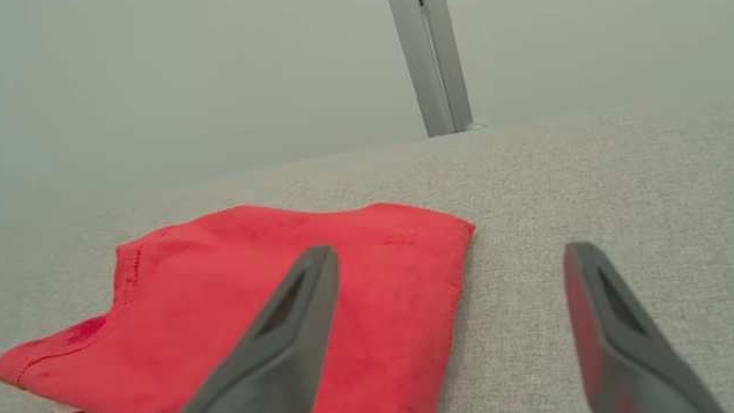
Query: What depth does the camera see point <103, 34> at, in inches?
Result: 35.0 inches.
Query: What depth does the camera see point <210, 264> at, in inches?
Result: 12.6 inches.
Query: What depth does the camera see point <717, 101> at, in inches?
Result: 15.9 inches.
